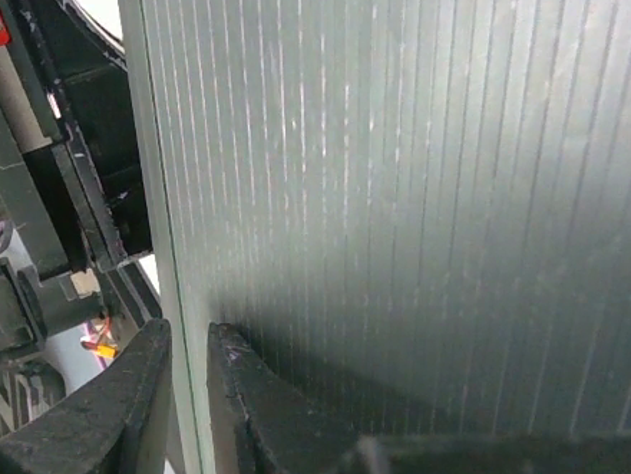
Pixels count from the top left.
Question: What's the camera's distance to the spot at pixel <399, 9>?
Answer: 68 mm.

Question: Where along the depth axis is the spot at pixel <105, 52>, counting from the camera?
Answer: 170 mm.

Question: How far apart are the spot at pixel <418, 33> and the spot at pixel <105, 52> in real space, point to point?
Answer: 128 mm.

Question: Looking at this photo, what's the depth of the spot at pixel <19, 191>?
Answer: 160 mm.

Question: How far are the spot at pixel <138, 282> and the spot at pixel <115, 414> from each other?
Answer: 407 mm.

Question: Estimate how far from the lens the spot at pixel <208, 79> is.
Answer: 102 mm.

